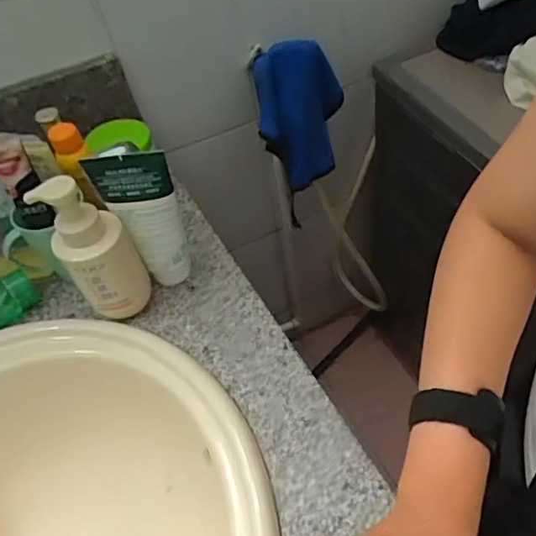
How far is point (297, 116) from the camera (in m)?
0.97
